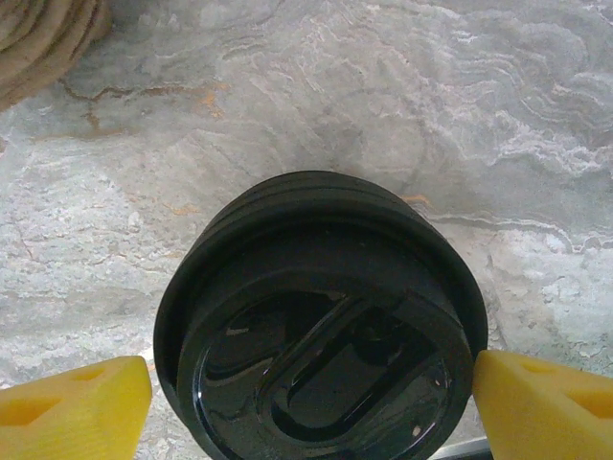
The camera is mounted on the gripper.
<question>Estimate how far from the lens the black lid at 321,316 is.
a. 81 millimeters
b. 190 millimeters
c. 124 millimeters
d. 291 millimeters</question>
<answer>a</answer>
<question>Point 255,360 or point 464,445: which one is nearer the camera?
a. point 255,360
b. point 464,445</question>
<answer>a</answer>
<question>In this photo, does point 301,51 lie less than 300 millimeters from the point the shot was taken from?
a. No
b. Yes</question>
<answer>b</answer>
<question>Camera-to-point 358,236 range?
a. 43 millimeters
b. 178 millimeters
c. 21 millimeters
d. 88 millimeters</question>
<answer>d</answer>
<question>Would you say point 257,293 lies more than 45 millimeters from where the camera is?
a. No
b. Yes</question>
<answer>b</answer>
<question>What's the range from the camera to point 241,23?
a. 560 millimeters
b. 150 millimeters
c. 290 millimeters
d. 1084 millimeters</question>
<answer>b</answer>
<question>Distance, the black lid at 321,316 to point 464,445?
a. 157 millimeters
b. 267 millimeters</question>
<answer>a</answer>
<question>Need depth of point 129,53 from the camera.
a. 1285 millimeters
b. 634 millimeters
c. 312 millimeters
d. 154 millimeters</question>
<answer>d</answer>
